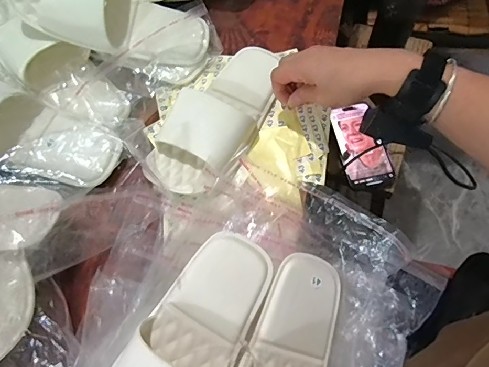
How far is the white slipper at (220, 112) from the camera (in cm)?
46.8
